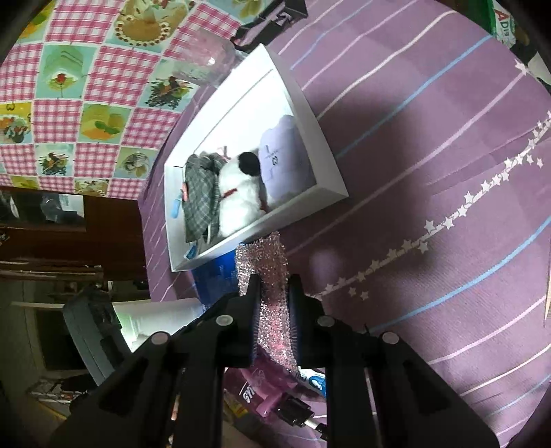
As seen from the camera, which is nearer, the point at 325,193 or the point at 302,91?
the point at 325,193

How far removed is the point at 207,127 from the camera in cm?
28.6

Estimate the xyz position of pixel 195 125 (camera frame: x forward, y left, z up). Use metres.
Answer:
(0.275, 0.115, 0.150)

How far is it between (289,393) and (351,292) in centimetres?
10.6

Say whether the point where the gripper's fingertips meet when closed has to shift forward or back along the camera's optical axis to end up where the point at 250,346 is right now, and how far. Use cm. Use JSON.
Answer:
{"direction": "back", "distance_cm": 5.9}

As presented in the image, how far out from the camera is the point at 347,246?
150mm

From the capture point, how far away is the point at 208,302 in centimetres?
27.0

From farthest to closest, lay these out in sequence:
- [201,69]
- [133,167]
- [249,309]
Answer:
[133,167] > [201,69] > [249,309]

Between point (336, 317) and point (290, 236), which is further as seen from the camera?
point (290, 236)

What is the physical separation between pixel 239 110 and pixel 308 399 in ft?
1.15

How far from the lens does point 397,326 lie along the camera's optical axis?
0.12 metres

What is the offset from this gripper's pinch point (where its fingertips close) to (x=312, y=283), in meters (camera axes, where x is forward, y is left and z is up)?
(0.041, -0.032, -0.010)

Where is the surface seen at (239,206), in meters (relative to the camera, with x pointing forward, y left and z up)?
(0.182, 0.029, 0.018)

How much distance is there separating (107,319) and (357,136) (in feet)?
0.86

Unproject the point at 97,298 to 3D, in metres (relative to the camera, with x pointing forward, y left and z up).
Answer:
(0.138, 0.163, -0.067)

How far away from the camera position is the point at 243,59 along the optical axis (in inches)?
8.72

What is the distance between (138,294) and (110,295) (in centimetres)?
36.4

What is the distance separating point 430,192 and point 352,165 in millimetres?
62

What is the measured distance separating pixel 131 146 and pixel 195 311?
1.384 ft

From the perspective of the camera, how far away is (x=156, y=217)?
19.37 inches

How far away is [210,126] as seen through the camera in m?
0.29

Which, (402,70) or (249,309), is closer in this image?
(249,309)

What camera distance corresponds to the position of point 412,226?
11.7 cm

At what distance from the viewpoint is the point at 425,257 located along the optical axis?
0.11 metres

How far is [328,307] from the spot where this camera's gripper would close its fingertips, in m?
0.06

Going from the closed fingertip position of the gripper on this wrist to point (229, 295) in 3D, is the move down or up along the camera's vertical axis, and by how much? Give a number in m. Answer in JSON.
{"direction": "down", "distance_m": 0.029}

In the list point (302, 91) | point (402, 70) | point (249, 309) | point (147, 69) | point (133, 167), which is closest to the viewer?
point (249, 309)
